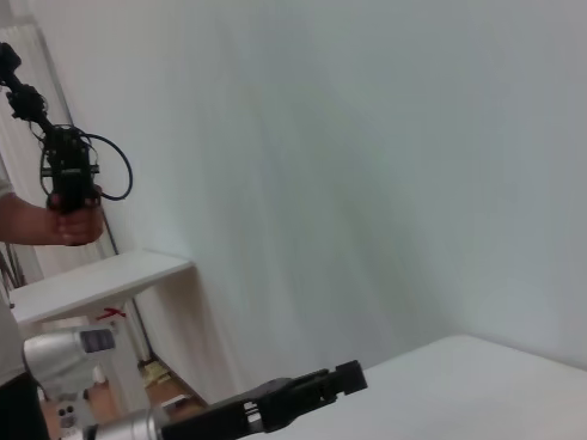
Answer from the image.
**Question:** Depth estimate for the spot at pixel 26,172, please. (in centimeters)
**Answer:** 347 cm.

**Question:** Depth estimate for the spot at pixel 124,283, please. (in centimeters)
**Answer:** 222 cm.

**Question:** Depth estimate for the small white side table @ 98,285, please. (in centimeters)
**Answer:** 230 cm.

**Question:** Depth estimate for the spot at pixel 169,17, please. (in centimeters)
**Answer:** 170 cm.

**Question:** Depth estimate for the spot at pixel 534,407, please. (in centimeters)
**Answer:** 74 cm.

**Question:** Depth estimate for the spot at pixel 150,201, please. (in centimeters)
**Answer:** 238 cm.

